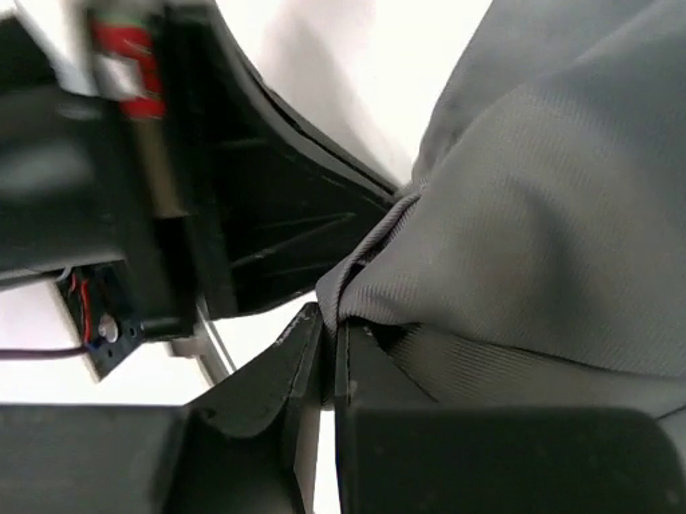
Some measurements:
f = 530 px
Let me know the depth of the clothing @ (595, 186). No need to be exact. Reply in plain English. Looks like 13 cm.
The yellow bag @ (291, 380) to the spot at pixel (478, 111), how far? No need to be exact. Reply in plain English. I'd need a view that shows the yellow bag, and this one doesn't.
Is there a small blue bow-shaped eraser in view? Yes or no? No
